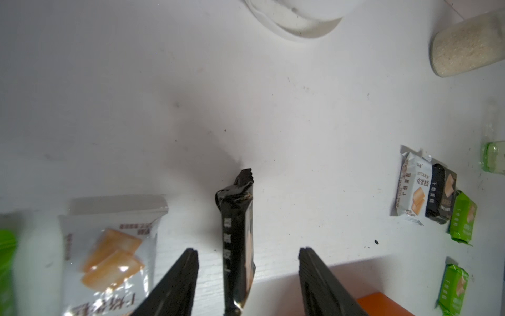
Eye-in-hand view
- Would lifting the green packet located at (455, 282) straight up in the picture leave it on the right side of the image?
- Yes
- Pulling the black packet located at (442, 188) to centre it in the picture: is the leading edge its right or left side?
- Left
- Pulling a blind down over this picture from the top, which disappears first: the black packet located at (442, 188) or the green packet located at (455, 282)?
- The black packet
- To tow the green packet located at (455, 282) closer to the centre of the photo, which side of it should the rope be tied to, right or left?
- Left
- From which side should air be blown at the black packet located at (442, 188) to move it away from the photo's middle, right or left?
- Left
